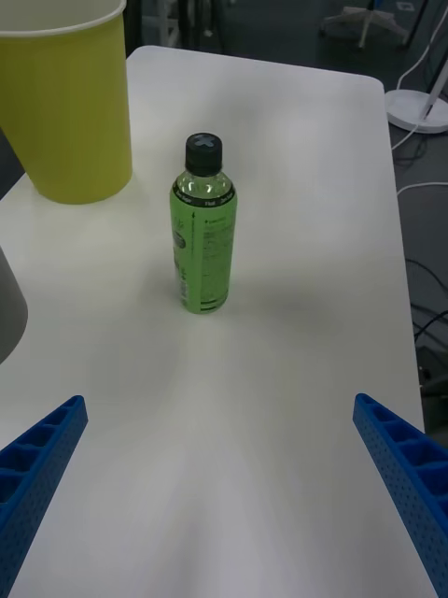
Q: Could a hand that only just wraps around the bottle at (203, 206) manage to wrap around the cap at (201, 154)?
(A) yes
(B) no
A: (A)
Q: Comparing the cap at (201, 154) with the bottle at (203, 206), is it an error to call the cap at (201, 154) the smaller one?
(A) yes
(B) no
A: (B)
